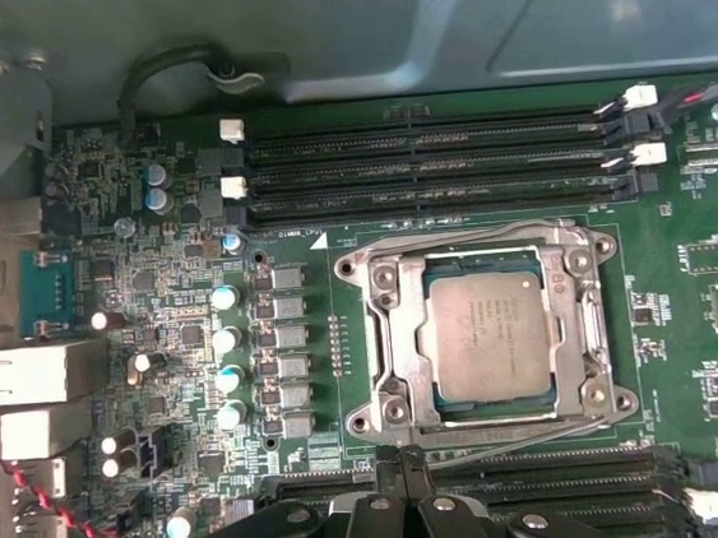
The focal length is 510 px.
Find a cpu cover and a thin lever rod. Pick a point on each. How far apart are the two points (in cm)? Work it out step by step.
Cpu cover: at (393, 334), depth ~ 17.7 cm
Thin lever rod: at (529, 441), depth ~ 17.5 cm
Difference across the image ~ 6.0 cm
Depth difference = 17.7 - 17.5 = 0.2 cm
Straight-line distance = sqrt(difference across the image**2 + depth difference**2) = sqrt(6.0**2 + 0.2**2) = 6.0 cm
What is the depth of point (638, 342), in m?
0.180
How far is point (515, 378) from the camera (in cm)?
17.2
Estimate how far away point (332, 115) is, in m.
0.192
